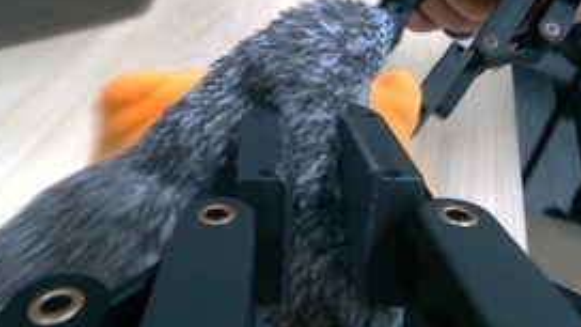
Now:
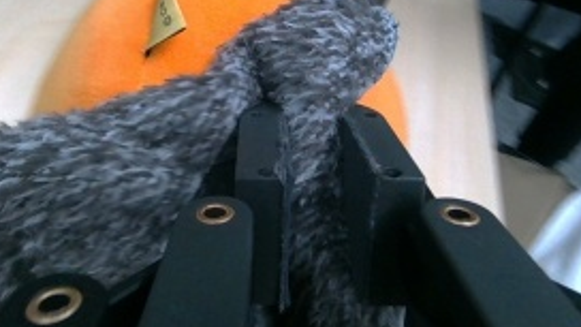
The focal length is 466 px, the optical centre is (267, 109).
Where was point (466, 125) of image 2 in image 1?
[498, 185]
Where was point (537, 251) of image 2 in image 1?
out of view
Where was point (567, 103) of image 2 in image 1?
out of view
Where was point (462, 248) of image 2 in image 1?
on the gripper
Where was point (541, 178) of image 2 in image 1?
out of view
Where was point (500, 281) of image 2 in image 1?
on the gripper
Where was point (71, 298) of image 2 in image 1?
on the gripper
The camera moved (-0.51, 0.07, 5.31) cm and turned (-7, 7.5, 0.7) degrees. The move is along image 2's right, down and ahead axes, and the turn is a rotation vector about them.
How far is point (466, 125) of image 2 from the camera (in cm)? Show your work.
Match in image 1: (498, 185)
Lens distortion: small
Without the rotation = (498, 185) rotated by (7, -7.5, -0.7) degrees = (425, 123)
Disparity in x = 425 - 466 = -41 px
Pixels from centre = 425 - 267 = 158 px
Depth = (focal length * move right - pixels from centre * move ahead) / disparity = (466 * (-0.51) - 158 * 5.31) / (-41) = (-237.66 - 838.98) / (-41) = -1076.64 / (-41) = 26.3 cm
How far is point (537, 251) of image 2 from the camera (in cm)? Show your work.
Match in image 1: out of view, so can't triangulate
Depth: about 34.9 cm
